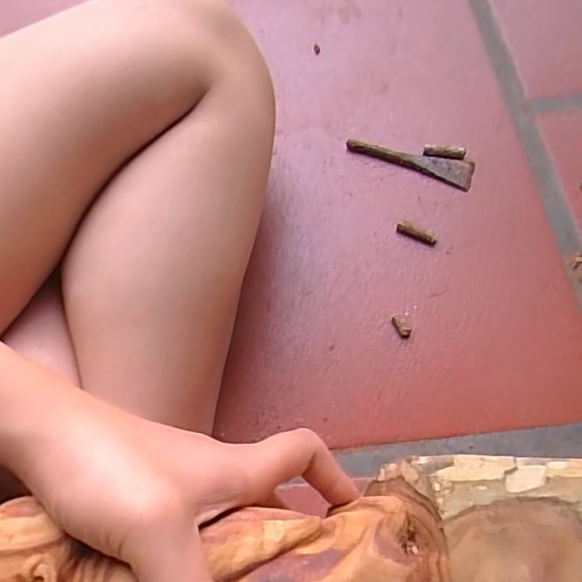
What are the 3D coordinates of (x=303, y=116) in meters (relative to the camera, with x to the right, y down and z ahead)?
(0.010, -0.148, 0.468)

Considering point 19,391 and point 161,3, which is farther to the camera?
point 161,3

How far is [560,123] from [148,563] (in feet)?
1.534

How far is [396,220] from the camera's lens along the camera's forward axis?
0.413m

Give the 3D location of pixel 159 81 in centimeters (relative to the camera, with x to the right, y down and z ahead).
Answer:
(-7.0, -11.1, 29.3)

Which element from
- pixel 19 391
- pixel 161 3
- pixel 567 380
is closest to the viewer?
pixel 19 391

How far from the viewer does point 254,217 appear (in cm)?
32.4

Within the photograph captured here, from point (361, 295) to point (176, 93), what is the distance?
0.585 ft

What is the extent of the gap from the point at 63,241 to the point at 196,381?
10.4 centimetres

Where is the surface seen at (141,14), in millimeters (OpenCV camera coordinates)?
(-85, -157, 314)

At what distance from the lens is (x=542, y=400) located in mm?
353

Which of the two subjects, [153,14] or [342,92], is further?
[342,92]

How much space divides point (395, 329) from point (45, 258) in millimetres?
219

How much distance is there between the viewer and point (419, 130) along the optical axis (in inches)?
17.83

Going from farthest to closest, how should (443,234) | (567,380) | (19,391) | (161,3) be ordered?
(443,234) > (567,380) > (161,3) > (19,391)

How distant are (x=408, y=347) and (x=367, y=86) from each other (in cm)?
25.3

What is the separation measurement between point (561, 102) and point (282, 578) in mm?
471

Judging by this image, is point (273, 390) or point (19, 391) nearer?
point (19, 391)

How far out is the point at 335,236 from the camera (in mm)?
408

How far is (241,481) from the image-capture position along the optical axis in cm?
21.2

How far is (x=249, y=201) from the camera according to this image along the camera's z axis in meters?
0.319

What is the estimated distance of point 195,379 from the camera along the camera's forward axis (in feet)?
0.966

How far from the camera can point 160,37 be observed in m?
0.301
